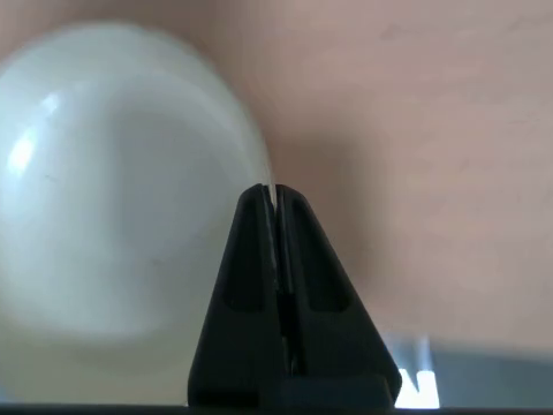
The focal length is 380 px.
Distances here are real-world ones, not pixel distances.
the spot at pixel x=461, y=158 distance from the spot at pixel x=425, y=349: 78 millimetres
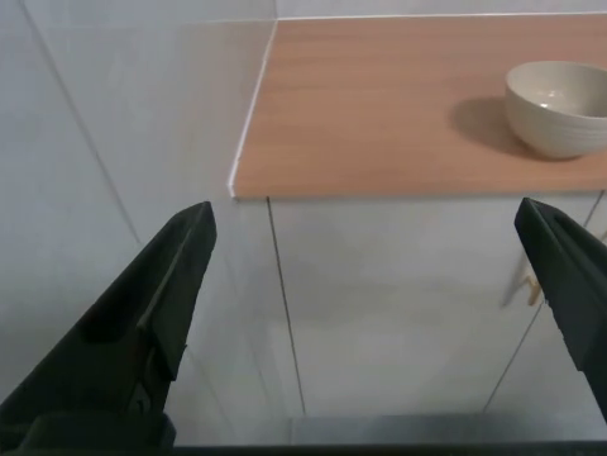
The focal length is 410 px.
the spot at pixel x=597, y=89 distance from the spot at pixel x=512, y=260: 226 millimetres
